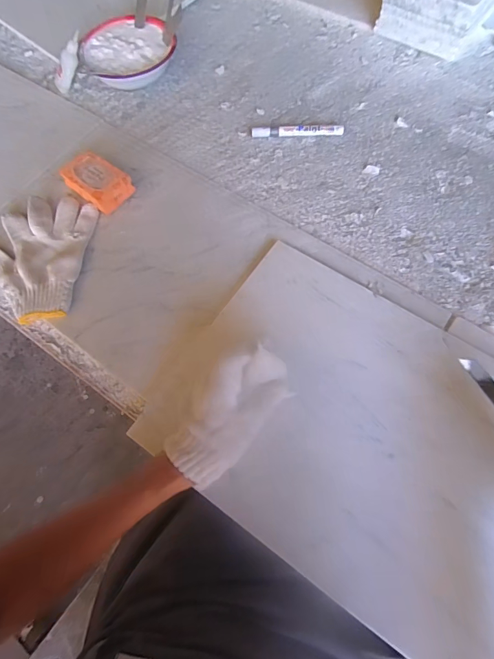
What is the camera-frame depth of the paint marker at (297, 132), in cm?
58.5
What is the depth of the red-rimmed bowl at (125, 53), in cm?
65.8
